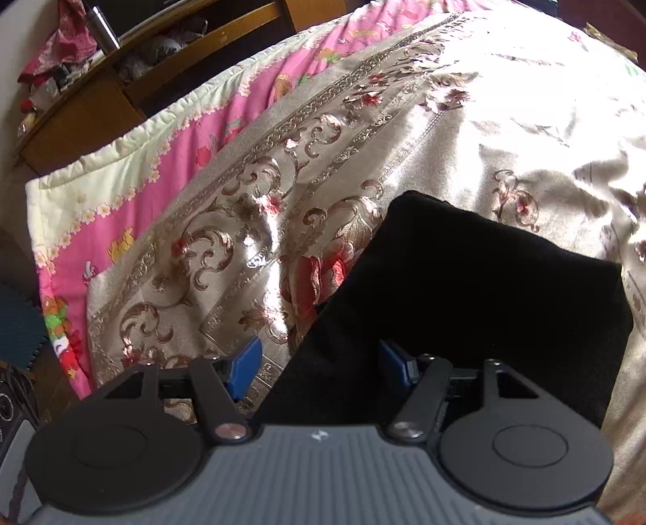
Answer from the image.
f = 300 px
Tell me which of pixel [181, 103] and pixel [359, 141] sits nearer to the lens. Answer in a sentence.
In the comparison between pixel [181, 103] and pixel [359, 141], the closer to the camera is pixel [359, 141].

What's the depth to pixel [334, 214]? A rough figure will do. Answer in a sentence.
Pixel [334, 214] lies at roughly 25 cm from the camera.

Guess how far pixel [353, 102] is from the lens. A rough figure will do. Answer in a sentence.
Pixel [353, 102] sits 31 cm from the camera.

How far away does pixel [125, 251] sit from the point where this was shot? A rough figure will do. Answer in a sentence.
The camera is separated from pixel [125, 251] by 30 cm.

